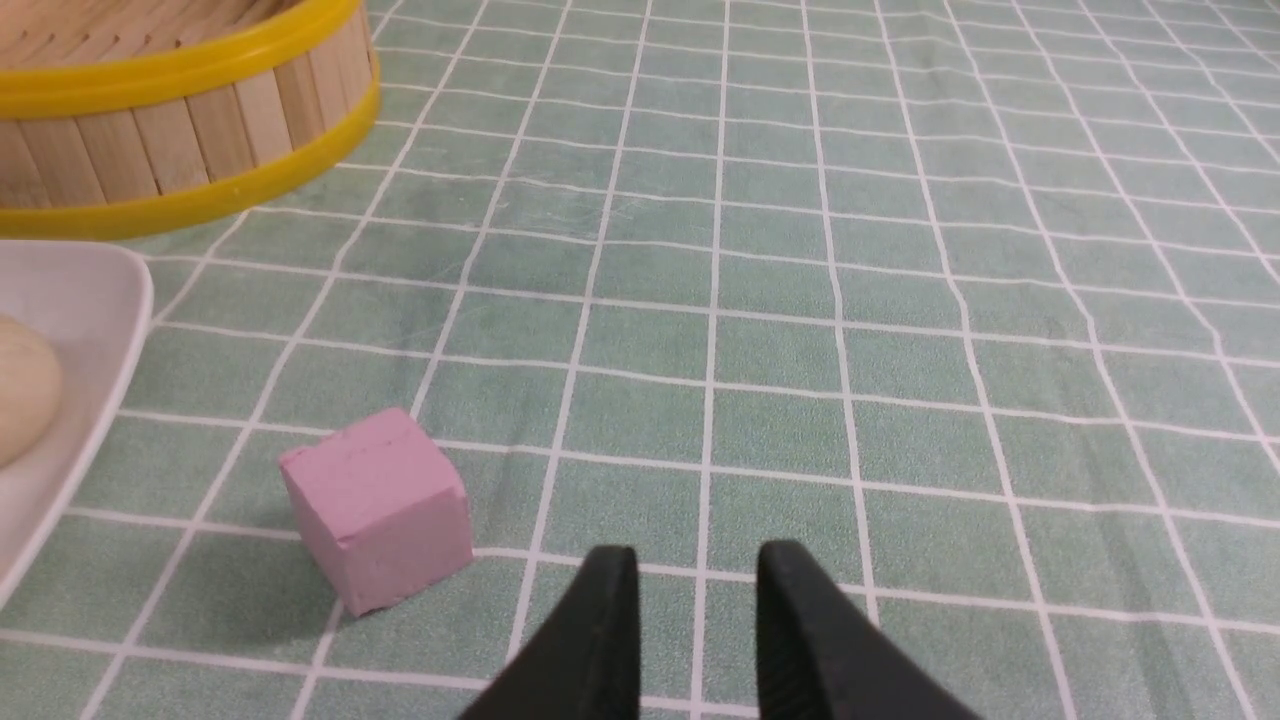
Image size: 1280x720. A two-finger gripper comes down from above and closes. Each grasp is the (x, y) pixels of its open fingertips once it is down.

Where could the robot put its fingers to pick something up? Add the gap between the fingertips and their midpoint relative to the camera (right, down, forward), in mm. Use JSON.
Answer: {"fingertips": [[283, 590], [476, 488]], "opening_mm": 59, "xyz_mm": [-78, 45, 258]}

